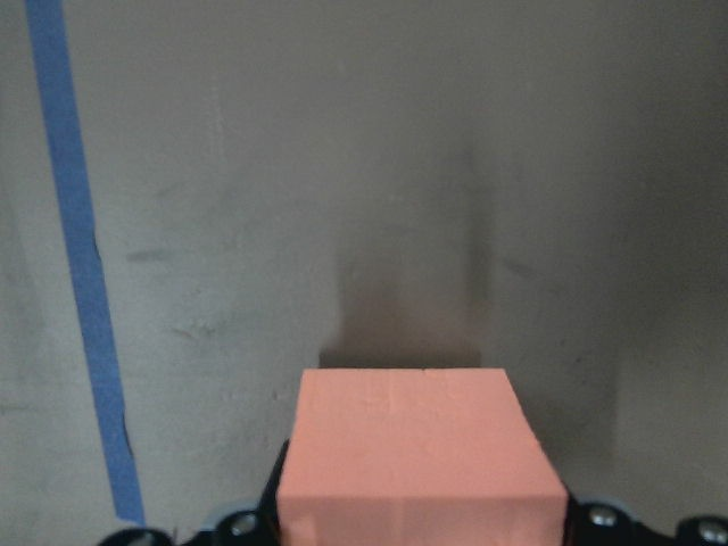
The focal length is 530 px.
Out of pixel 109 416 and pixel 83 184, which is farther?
pixel 109 416

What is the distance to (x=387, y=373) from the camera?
0.153 metres

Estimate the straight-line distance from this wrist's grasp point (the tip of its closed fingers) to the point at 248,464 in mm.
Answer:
56

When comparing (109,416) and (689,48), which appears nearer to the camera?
(689,48)

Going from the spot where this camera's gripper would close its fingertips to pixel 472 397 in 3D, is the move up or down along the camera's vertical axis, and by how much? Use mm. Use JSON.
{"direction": "up", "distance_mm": 25}

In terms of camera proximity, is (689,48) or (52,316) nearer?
(689,48)

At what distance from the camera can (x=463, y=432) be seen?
0.409 feet

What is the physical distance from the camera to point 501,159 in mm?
151

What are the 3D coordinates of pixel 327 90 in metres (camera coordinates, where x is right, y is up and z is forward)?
(-0.011, 0.051, 0.146)

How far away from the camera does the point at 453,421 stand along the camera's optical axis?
129mm

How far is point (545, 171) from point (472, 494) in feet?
0.301

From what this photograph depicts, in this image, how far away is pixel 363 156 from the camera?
0.151 meters

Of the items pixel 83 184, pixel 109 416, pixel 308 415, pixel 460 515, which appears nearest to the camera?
pixel 460 515

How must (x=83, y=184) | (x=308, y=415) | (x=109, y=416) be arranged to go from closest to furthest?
(x=308, y=415), (x=83, y=184), (x=109, y=416)

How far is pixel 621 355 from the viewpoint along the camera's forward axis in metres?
0.167

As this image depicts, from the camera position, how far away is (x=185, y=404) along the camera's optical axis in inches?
6.81

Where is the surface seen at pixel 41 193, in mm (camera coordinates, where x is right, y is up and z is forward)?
(-95, 24, 154)

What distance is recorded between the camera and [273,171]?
5.99 inches

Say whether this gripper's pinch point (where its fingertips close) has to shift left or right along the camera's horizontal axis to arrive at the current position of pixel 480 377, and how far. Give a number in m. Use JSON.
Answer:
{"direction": "right", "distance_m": 0.021}

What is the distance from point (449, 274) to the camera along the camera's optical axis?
0.525ft

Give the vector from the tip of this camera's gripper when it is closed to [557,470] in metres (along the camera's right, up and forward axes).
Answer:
(0.053, -0.008, 0.018)

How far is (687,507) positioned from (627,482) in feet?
0.081

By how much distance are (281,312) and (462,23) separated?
9.7 centimetres

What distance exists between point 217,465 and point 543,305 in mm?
120

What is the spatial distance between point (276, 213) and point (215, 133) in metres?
0.028

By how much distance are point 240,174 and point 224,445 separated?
3.56 inches

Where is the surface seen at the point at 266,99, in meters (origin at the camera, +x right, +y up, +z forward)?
(-0.027, 0.049, 0.147)
